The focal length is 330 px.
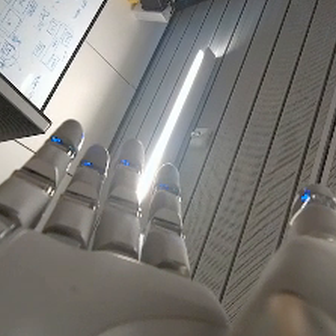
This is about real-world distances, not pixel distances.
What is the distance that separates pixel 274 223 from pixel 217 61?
4.126ft

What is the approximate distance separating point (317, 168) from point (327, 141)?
0.136m

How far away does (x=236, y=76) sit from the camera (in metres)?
2.135

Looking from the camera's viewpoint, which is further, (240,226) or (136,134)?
(136,134)

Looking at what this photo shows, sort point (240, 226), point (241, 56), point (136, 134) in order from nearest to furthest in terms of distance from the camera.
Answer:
point (240, 226) < point (241, 56) < point (136, 134)

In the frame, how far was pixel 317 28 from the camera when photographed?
6.128 feet

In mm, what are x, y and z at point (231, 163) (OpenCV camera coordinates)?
(352, -21, 1819)

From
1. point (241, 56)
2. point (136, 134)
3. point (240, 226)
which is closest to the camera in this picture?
point (240, 226)

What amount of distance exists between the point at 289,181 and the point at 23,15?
5.634 feet

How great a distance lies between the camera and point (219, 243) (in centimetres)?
163.0

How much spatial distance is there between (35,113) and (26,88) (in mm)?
1564

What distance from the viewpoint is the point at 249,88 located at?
1.999 meters

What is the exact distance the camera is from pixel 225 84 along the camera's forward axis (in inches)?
84.90

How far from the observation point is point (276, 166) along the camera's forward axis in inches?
63.71

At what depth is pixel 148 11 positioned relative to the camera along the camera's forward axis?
2.614 meters

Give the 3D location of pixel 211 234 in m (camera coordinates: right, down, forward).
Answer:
(0.227, 0.314, 1.689)

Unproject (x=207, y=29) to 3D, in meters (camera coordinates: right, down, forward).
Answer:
(0.314, -1.002, 2.614)

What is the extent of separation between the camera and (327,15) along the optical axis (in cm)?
186.3

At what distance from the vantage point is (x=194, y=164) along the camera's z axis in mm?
1989

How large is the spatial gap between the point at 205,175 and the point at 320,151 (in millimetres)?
640

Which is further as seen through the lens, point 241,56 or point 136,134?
point 136,134

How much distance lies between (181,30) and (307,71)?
1.387m
